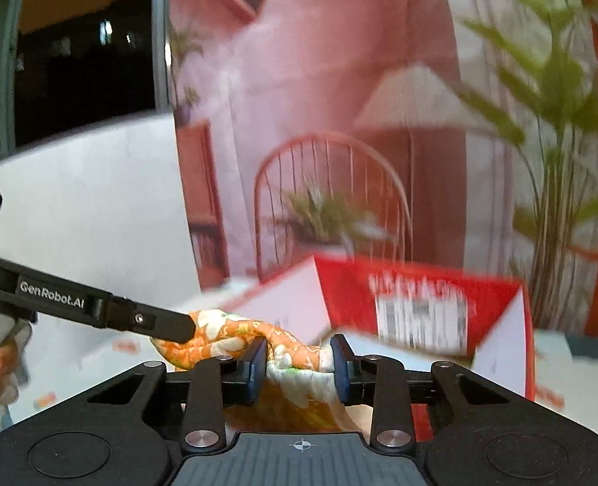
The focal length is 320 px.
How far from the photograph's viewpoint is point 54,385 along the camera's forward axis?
0.39m

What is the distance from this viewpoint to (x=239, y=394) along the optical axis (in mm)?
86

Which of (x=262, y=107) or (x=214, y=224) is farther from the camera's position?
(x=214, y=224)

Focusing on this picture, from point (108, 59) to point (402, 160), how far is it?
1.34 m

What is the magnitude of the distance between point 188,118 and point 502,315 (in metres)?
1.00

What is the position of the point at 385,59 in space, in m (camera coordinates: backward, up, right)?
(-0.583, 0.384, 0.177)

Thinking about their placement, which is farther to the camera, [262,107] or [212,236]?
[212,236]

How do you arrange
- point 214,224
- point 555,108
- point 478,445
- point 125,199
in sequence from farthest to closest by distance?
point 125,199
point 214,224
point 555,108
point 478,445

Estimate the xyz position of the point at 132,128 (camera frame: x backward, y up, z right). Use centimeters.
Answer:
(-112.4, 46.8, -66.2)

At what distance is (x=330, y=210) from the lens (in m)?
0.76

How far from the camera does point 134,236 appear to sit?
3.949 feet

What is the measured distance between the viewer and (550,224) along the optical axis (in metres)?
0.48

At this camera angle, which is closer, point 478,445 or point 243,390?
point 478,445

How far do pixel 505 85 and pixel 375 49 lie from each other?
0.28 m

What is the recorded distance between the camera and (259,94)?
30.86 inches

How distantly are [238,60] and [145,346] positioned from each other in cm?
75.1

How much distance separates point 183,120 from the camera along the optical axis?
0.99 m

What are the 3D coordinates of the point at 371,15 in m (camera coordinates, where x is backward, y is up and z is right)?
(-0.564, 0.491, 0.152)

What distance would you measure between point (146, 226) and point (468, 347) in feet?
3.96

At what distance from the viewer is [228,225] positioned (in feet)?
3.22

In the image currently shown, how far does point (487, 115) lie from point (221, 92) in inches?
27.52

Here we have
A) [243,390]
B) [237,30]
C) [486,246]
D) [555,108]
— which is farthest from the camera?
[237,30]

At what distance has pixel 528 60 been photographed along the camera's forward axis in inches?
16.58
